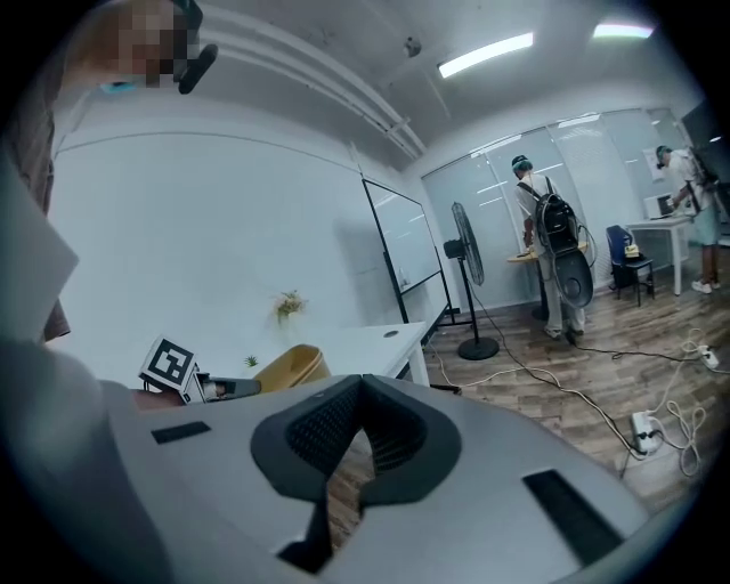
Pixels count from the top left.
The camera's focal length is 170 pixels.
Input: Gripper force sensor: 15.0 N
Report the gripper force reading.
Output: 15.0 N
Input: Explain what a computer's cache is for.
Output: It keeps frequently used data close at hand so it can be accessed faster.
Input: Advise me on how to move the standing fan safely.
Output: Unplug it, then lift it by the pole.
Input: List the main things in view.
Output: People, backpacks, standing fan, whiteboard, tables, chair, power strip, cables, plant, black-and-white marker, gripper.
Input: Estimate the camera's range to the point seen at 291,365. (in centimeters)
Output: Measured from the camera, the point seen at 291,365 is 33 centimeters away.
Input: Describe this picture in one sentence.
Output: A fisheye view over a gripper shows a bright room with a wood-look floor, where people wearing headgear and backpacks stand at tables.
